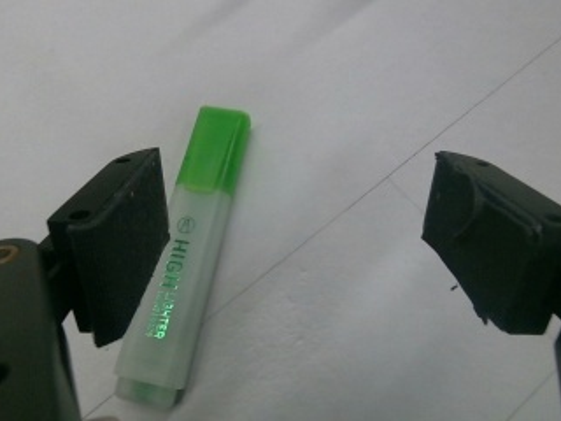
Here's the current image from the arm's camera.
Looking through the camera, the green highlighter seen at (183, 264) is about 14.3 cm away.
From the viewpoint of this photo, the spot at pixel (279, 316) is 14.8 cm away.
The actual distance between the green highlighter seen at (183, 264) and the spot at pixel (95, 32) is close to 14.6 cm.
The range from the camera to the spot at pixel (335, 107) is 18.0 cm.
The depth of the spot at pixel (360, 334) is 14.5 cm.
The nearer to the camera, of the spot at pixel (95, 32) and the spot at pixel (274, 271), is the spot at pixel (274, 271).
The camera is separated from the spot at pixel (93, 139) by 18.0 cm.
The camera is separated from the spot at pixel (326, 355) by 14.3 cm.
